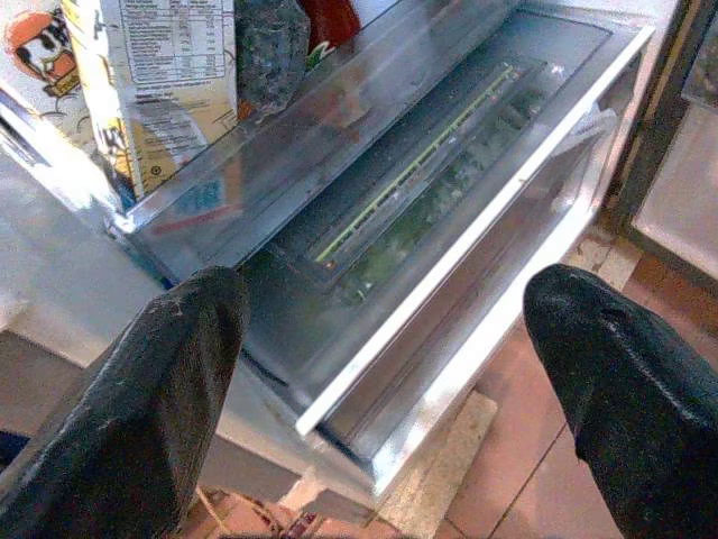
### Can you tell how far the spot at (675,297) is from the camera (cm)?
68.2 centimetres

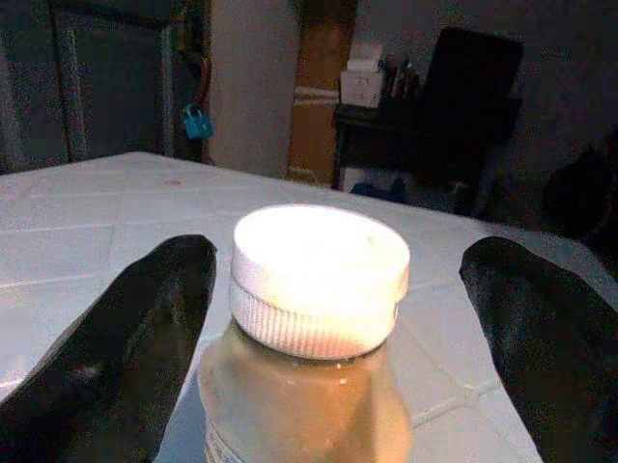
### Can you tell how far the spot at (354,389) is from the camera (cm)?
9.0 centimetres

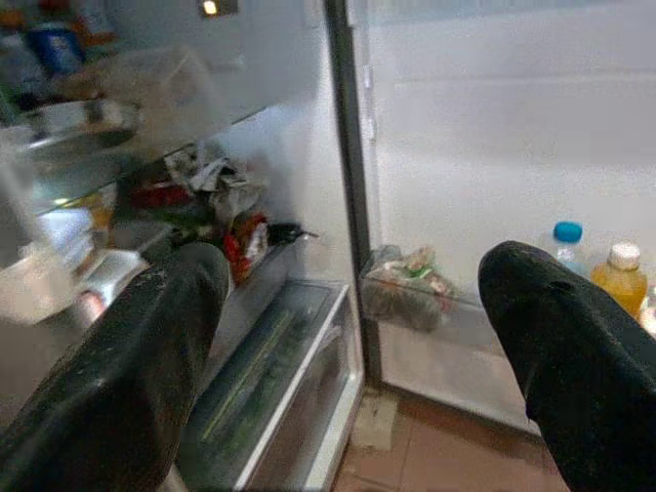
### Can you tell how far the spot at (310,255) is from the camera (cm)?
84.0 centimetres

